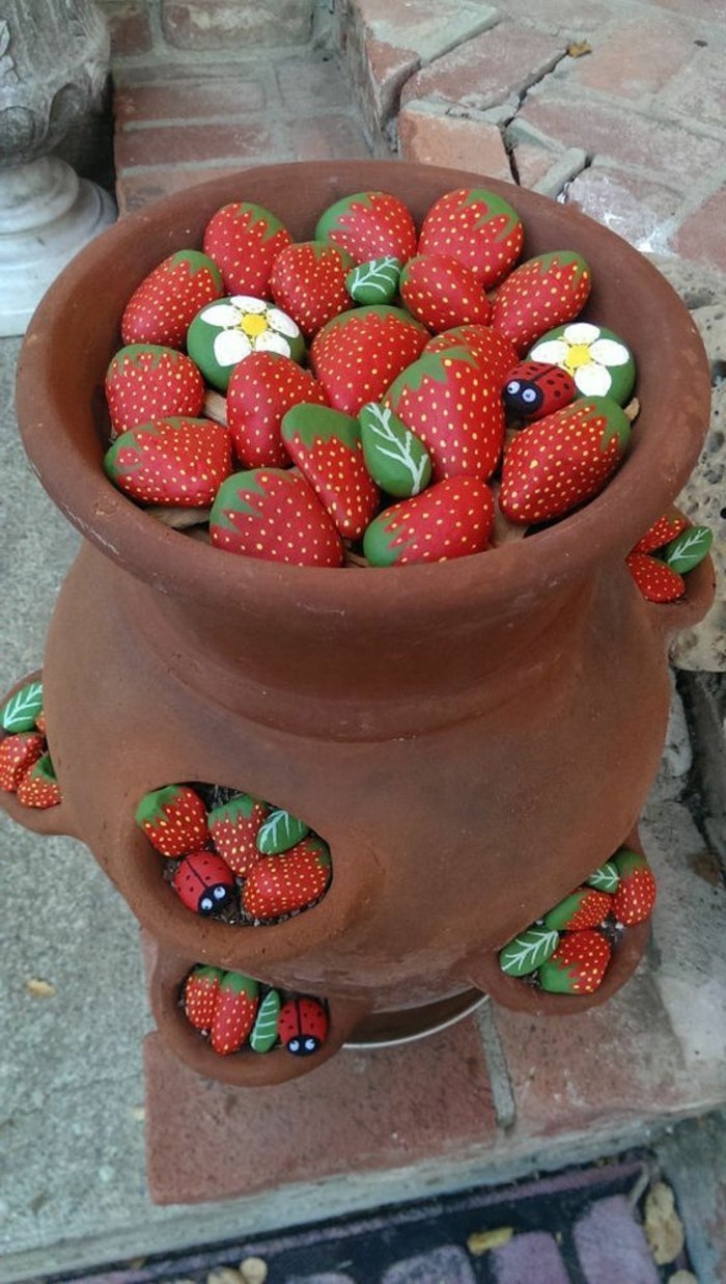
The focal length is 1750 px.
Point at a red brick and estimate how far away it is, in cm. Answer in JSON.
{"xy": [314, 1117], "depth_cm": 99.3}
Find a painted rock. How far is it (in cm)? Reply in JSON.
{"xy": [451, 412], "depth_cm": 70.8}
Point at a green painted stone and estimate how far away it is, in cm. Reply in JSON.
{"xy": [393, 453], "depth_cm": 69.6}
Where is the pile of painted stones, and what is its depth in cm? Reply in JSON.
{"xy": [233, 854], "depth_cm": 78.6}
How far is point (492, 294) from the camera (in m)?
0.803
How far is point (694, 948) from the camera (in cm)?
107.4
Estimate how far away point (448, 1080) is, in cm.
101.1
